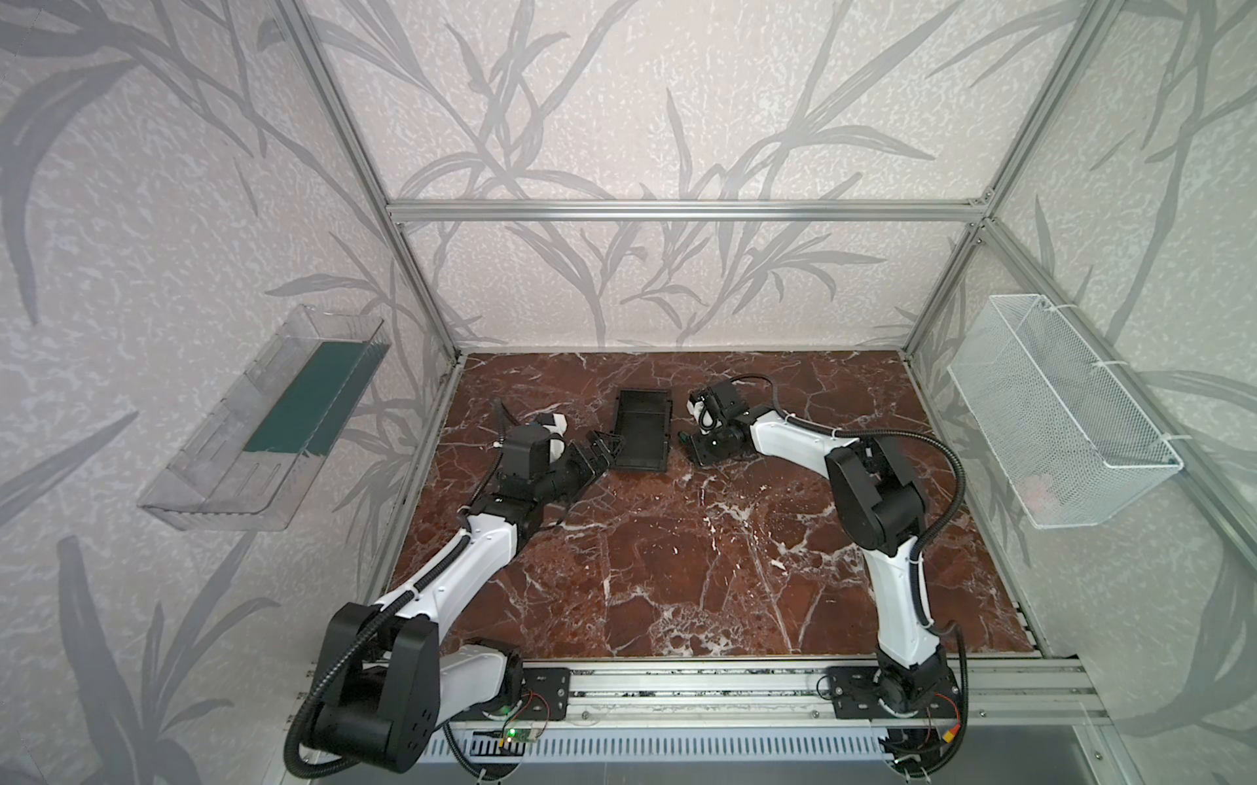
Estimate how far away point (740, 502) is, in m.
0.971
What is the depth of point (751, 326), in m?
1.232
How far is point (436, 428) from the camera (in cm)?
111.3
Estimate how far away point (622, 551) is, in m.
0.906
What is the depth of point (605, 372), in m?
1.198
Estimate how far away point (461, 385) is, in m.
1.167
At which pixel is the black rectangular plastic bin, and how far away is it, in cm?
(620, 449), 80.4 cm
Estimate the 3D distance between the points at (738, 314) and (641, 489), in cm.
50.7
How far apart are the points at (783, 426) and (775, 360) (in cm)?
54.7
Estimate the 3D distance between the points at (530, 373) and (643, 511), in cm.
46.6
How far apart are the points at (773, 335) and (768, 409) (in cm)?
52.2
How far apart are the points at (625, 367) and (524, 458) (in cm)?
58.3
